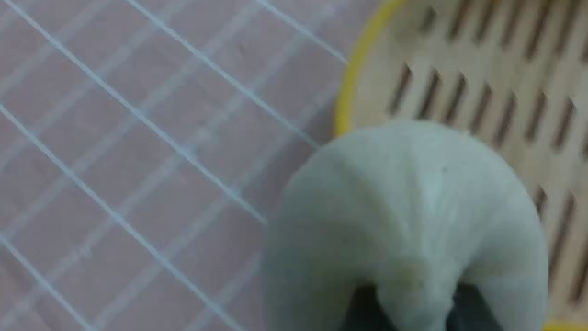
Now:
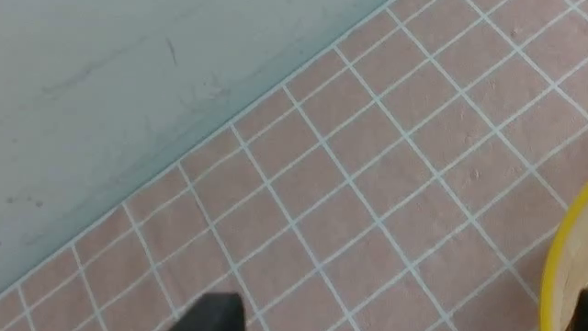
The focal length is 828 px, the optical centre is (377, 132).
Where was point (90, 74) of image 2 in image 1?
out of view
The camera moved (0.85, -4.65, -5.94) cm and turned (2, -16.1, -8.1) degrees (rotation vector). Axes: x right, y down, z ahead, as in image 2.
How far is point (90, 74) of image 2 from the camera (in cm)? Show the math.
Same point in image 1: out of view, so can't triangulate
Estimated depth ≈ 50.1 cm
